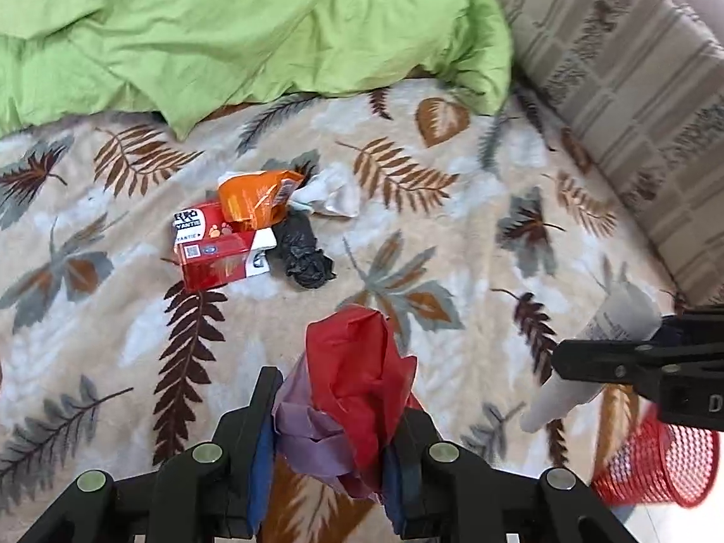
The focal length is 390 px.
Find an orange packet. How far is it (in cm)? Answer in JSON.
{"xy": [252, 200], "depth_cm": 34.9}
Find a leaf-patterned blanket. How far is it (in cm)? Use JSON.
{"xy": [48, 343], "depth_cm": 29.9}
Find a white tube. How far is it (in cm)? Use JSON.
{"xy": [628, 317], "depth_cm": 13.2}
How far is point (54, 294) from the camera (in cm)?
32.7
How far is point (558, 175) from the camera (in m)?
0.58
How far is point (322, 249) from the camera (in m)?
0.39
